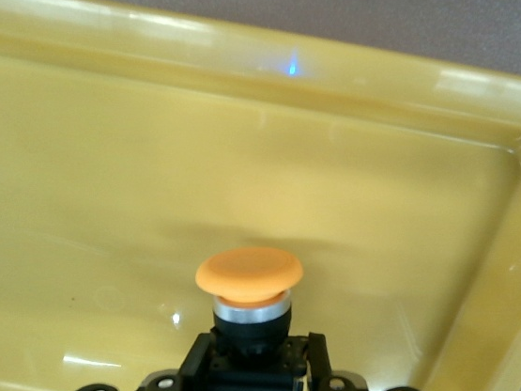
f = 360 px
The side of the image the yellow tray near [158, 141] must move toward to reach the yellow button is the right.
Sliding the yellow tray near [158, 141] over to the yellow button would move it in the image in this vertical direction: down.
